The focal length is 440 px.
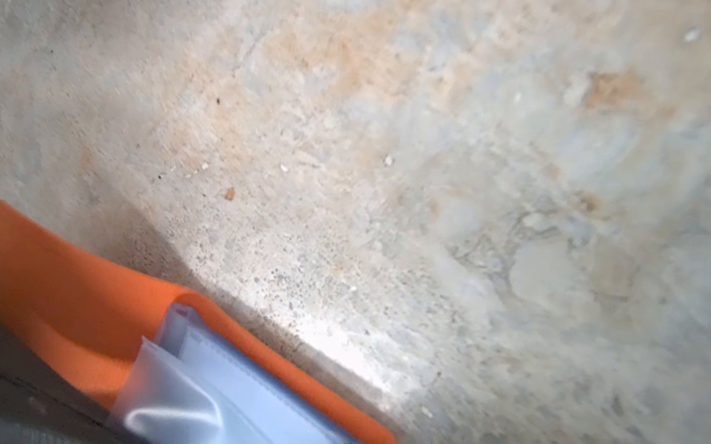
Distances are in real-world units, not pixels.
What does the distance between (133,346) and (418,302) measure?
0.090 metres

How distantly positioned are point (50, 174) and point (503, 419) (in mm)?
173

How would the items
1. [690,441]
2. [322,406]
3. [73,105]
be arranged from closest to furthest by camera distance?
[690,441] → [322,406] → [73,105]

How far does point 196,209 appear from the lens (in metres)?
0.129

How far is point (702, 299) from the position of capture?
0.278 feet

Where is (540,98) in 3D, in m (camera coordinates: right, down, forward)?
(0.034, -0.021, 0.096)

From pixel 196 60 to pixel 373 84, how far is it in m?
0.057

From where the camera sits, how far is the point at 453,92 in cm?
10.2

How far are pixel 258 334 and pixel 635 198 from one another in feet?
0.292

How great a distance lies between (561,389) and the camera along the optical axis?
0.300 feet

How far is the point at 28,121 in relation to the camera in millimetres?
166

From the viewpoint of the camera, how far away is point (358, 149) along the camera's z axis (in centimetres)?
11.0

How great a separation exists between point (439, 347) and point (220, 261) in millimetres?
66

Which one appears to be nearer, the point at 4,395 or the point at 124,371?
the point at 4,395

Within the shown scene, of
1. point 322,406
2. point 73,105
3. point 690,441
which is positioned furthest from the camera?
point 73,105

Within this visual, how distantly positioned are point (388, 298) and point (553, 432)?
0.041 m

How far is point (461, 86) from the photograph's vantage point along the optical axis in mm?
101

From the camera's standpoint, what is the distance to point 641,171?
8.9cm

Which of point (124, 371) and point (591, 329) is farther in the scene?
point (124, 371)

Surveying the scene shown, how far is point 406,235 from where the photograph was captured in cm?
10.4

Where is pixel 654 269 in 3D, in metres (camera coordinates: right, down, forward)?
(0.052, 0.009, 0.087)

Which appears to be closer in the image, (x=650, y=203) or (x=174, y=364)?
(x=650, y=203)

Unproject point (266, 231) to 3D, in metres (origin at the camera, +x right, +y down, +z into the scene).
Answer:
(-0.025, 0.003, 0.119)
